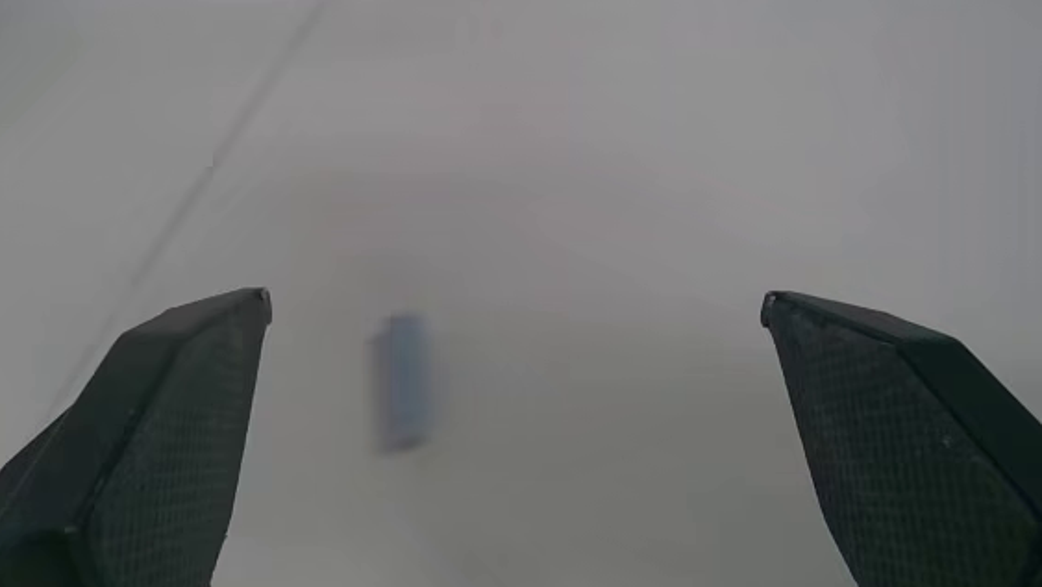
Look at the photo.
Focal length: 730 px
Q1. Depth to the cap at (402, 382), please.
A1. 18.1 cm

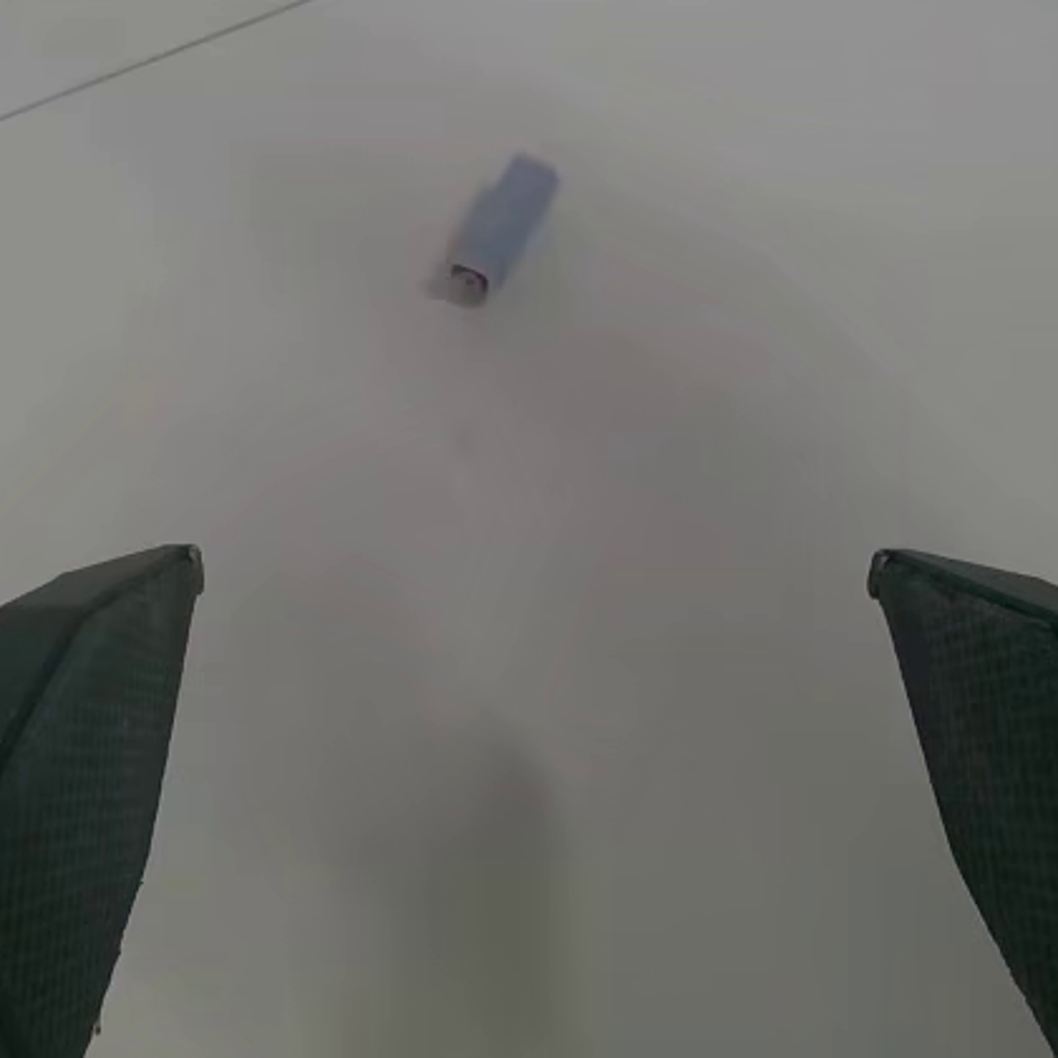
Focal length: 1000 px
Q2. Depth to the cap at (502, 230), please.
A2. 19.5 cm

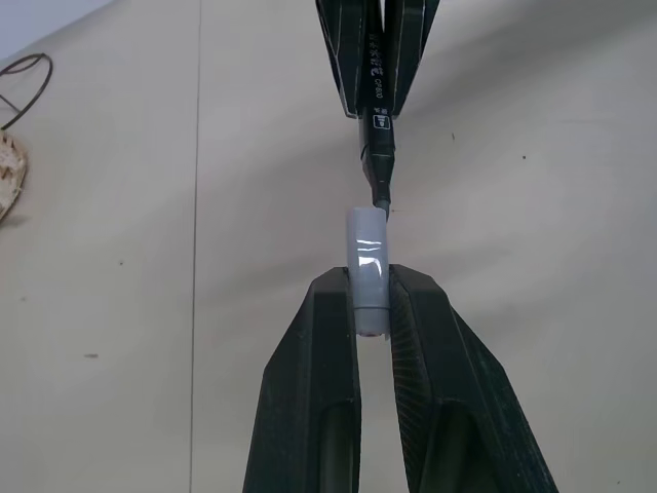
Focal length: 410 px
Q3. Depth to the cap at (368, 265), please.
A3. 9.5 cm

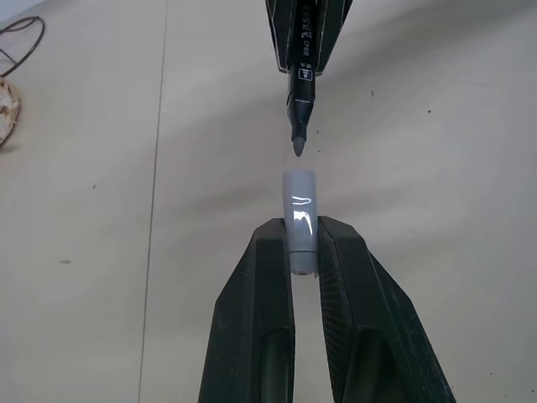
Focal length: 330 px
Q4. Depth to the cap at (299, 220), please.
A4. 9.4 cm

